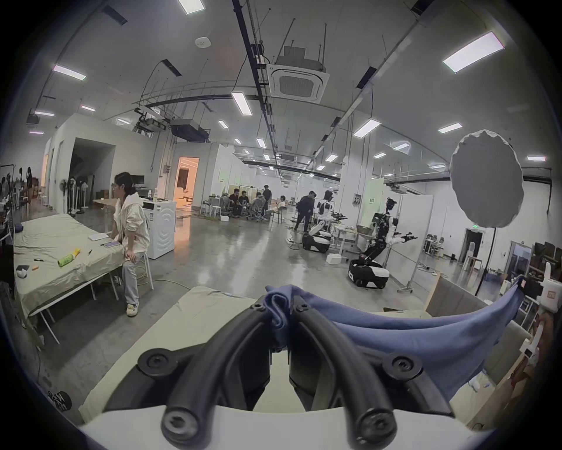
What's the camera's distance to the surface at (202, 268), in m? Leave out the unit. 2.23
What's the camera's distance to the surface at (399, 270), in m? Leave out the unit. 2.73
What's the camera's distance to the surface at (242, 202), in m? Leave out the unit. 7.07
